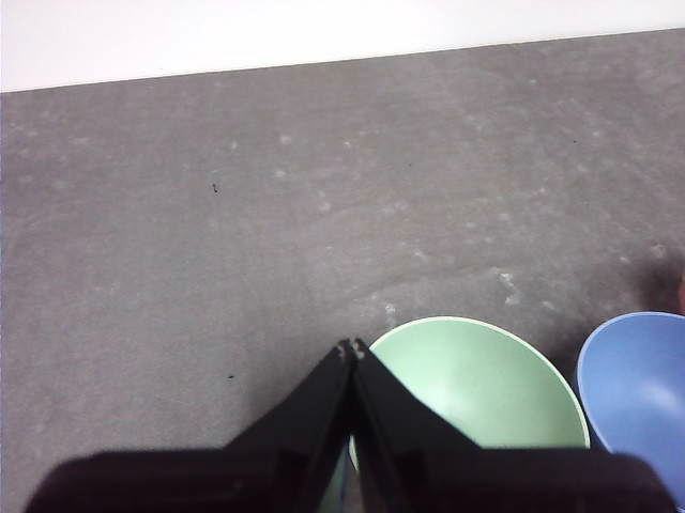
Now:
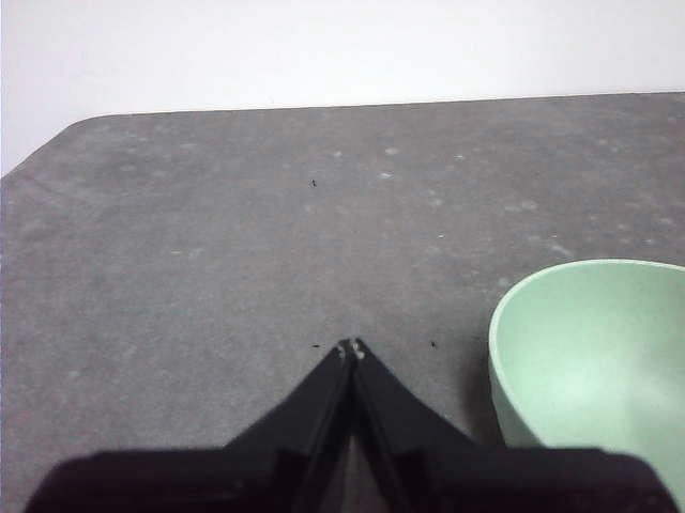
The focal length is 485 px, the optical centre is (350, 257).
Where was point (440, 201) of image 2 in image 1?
[328, 205]
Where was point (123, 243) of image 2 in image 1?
[46, 281]
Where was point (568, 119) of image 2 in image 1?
[445, 86]
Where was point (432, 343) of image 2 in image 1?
hidden
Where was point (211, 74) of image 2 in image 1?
[90, 45]
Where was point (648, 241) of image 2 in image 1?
[487, 239]
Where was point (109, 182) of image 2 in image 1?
[12, 200]
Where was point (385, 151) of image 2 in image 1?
[280, 139]
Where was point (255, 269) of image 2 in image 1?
[172, 302]
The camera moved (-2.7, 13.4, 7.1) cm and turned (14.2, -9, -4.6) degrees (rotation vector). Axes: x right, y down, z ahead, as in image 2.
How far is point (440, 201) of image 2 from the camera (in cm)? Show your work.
Match in image 1: (328, 205)
Lens distortion: small
Corrected for the turn = (328, 205) rotated by (-14.2, 9, 4.6) degrees = (404, 328)
Parallax in y = 328 - 201 = 127 px
Pixels from centre = 328 - 257 = 71 px
Depth = (focal length · move down - pixels from centre · move ahead) / parallax = (485 · 13.4 - 71 · 7.1) / 127 = (6499 - 504.1) / 127 = 5994.9 / 127 = 47.2 cm
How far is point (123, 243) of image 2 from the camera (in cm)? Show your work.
Match in image 1: (46, 281)
Lens distortion: small
Corrected for the turn = (46, 281) rotated by (-14.2, 9, 4.6) degrees = (129, 378)
Parallax in y = 378 - 243 = 135 px
Pixels from centre = 378 - 257 = 121 px
Depth = (focal length · move down - pixels from centre · move ahead) / parallax = (485 · 13.4 - 121 · 7.1) / 135 = (6499 - 859.1) / 135 = 5639.9 / 135 = 41.8 cm
